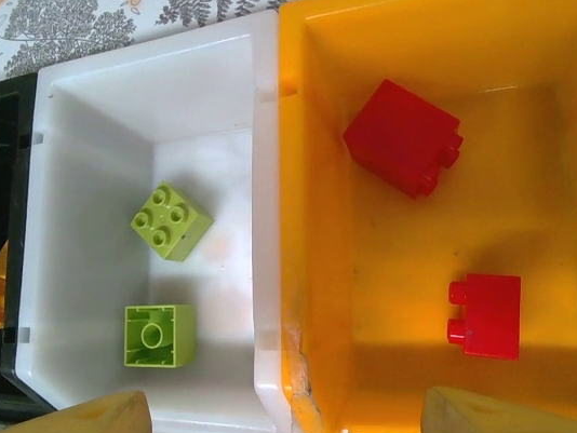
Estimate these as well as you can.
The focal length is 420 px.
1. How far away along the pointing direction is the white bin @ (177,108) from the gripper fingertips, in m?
approx. 0.154m
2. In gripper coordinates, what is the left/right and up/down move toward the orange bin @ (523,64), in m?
0.104m to the right; 0.068m up
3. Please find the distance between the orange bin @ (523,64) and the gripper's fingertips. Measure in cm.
approx. 17.6cm
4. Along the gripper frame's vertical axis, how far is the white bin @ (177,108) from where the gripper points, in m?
0.046m up
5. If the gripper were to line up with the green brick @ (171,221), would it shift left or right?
left
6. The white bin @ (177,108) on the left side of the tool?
yes
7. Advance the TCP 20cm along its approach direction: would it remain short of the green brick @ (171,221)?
no
